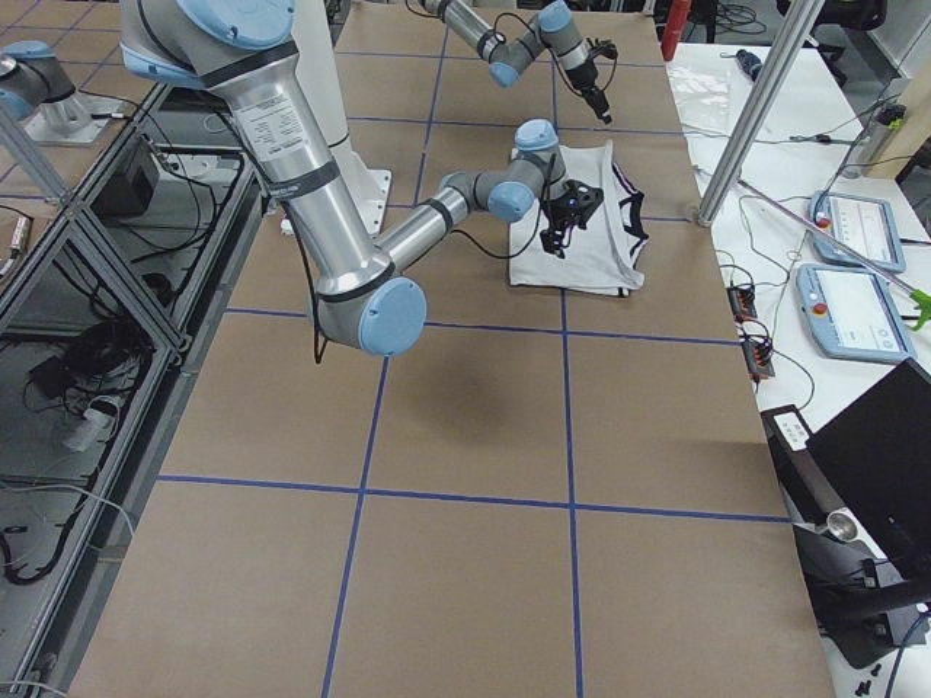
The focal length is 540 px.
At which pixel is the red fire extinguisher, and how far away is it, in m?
(675, 21), 2.023 m
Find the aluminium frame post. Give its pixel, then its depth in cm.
(773, 87), 111.6 cm
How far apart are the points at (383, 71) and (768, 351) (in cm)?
151.7
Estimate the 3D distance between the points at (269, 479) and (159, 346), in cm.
132.3
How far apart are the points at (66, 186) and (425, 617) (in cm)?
154.6
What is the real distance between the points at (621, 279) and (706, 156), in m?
0.795
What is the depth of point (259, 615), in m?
0.901
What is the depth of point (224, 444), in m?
1.078
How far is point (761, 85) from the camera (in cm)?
113.7
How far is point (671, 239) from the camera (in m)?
1.416
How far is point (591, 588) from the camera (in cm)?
92.5
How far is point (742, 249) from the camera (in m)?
1.542
